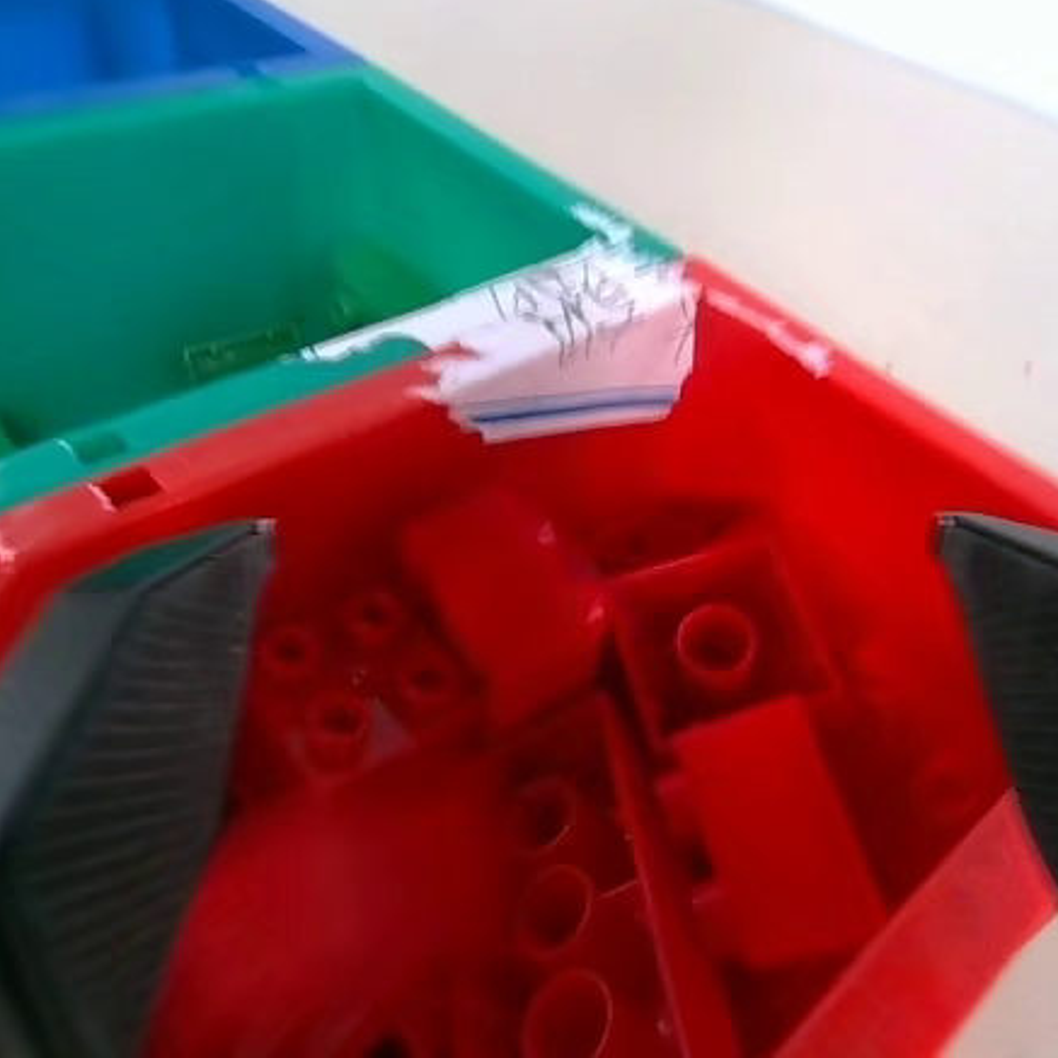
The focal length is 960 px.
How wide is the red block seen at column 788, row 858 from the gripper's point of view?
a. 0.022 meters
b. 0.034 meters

a. 0.022 meters

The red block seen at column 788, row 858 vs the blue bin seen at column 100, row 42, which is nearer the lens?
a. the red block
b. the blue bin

a. the red block

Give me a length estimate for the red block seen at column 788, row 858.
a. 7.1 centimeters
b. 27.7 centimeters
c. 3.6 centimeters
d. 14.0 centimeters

c. 3.6 centimeters

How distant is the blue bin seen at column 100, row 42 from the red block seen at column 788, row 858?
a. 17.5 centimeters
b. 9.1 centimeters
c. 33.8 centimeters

c. 33.8 centimeters

